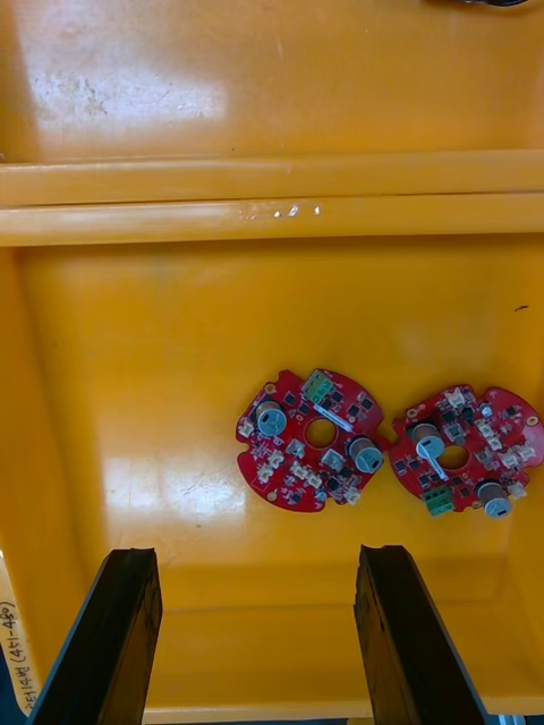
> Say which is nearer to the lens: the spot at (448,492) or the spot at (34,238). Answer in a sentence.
The spot at (34,238) sits closer.
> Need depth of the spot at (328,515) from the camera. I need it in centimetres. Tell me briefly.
Depth: 30.0 cm.
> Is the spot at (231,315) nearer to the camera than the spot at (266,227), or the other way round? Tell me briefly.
the spot at (266,227)
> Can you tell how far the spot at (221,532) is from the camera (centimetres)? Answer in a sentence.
It's about 30.4 cm away.
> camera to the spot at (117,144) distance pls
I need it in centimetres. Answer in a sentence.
That's 22.5 cm.
